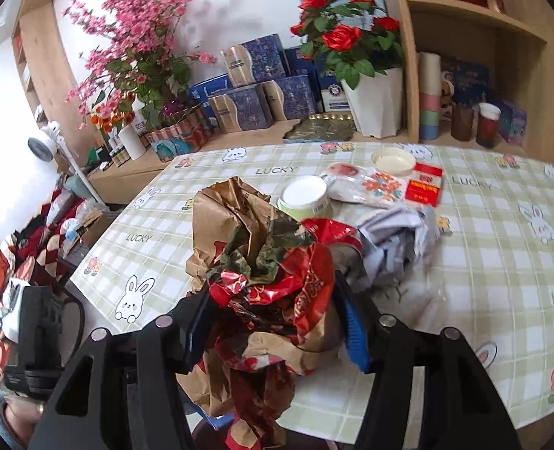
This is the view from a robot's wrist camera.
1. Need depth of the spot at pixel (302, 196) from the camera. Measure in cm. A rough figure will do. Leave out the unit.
33
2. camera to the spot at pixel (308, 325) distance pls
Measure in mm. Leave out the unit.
86
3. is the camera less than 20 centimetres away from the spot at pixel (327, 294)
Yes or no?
Yes.
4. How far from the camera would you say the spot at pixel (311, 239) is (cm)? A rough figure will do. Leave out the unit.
11
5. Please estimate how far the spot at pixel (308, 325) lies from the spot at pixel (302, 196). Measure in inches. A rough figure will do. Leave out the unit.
10
